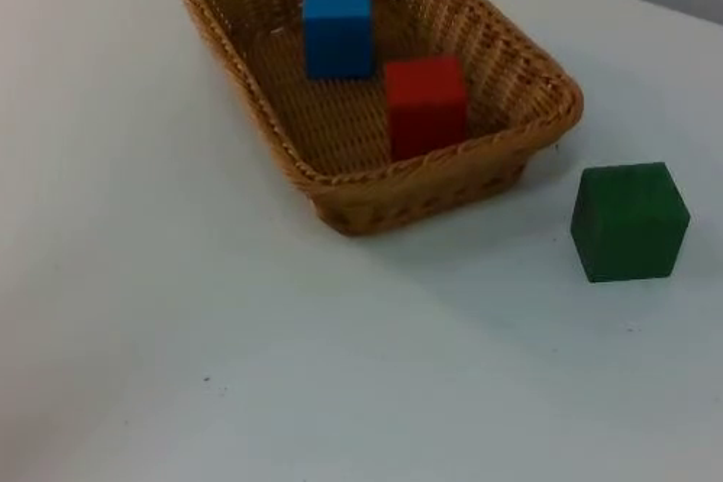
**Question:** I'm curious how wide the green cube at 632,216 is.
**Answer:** Roughly 0.073m

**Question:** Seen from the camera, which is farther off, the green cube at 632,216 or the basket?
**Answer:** The basket

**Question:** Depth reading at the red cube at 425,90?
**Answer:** Roughly 0.566m

